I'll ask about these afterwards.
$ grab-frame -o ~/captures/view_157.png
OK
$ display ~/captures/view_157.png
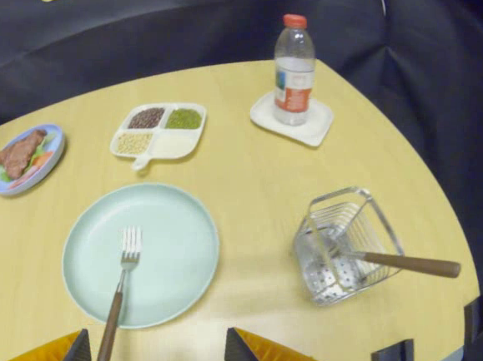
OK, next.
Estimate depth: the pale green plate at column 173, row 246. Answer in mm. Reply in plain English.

About 309 mm from the camera.

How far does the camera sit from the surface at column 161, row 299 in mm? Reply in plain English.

Looks like 260 mm.

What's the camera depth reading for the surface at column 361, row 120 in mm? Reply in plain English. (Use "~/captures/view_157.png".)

Estimated at 497 mm.

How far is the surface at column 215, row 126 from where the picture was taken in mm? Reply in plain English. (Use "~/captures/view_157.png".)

481 mm, roughly.

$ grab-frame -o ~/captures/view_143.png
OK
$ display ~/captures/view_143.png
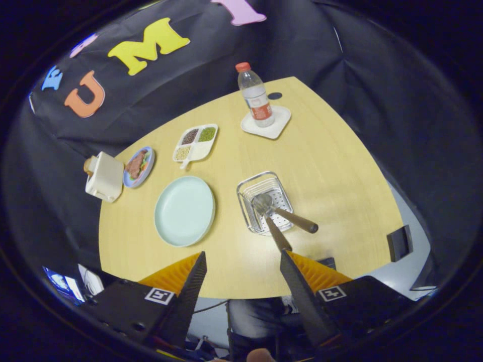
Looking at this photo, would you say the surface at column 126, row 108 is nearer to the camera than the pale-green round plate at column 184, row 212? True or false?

false

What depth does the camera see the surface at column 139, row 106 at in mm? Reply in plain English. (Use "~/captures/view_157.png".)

Its depth is about 551 mm.

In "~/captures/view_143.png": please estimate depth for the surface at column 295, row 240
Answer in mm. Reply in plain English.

Roughly 283 mm from the viewpoint.

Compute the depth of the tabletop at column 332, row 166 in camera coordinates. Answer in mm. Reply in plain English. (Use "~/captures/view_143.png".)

Its depth is about 325 mm.

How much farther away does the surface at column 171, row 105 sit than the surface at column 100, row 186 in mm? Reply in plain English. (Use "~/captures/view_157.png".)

Around 132 mm, I think.

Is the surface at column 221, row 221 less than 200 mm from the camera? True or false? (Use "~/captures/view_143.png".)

false

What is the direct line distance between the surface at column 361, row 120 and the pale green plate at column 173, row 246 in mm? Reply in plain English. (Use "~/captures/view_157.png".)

Just about 448 mm.

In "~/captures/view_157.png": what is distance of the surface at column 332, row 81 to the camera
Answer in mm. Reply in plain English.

614 mm from the camera.

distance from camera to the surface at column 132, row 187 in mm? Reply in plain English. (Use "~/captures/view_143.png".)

536 mm.

